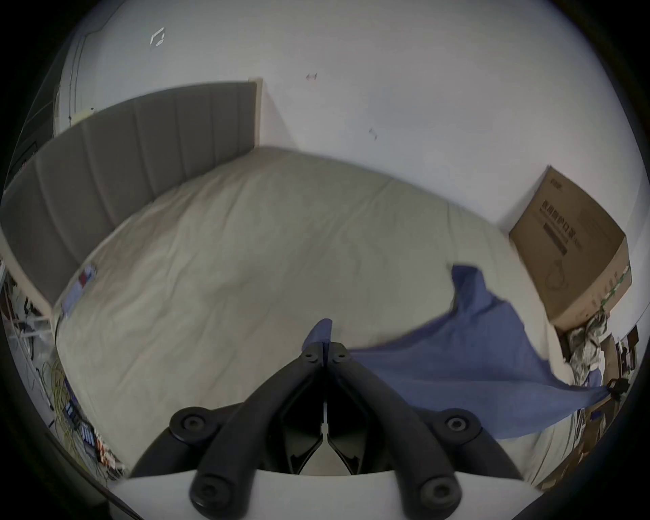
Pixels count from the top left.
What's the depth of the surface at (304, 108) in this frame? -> around 71.6 cm
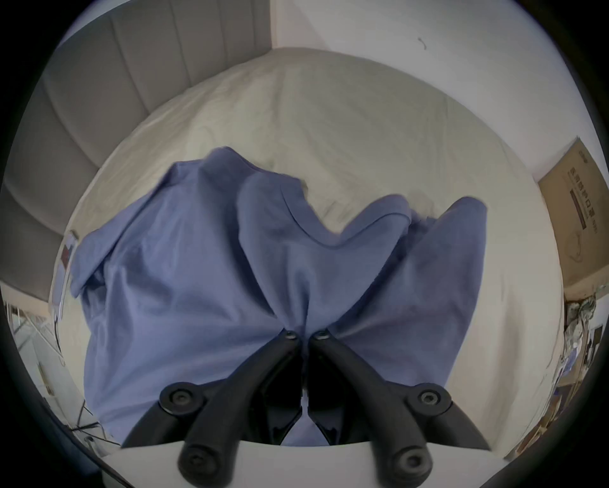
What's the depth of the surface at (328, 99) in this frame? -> around 22.4 cm
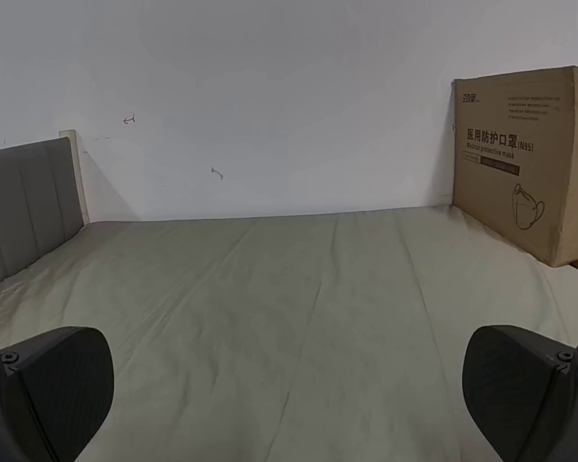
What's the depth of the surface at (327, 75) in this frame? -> around 100.5 cm
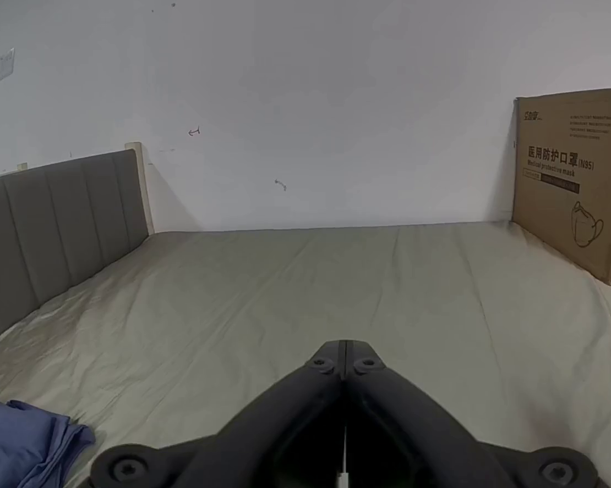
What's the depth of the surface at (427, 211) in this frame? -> around 110.6 cm
